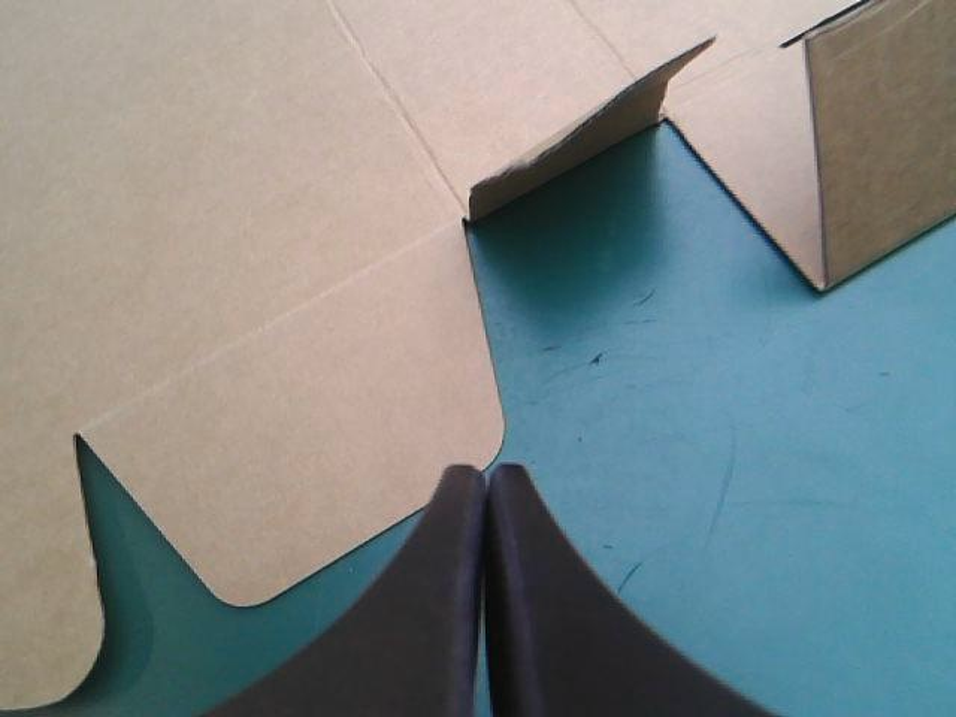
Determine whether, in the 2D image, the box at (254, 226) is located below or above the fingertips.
Above.
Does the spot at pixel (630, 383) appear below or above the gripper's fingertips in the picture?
Above.
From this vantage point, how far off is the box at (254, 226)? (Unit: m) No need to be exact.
~0.33 m.
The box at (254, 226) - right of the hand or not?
No.
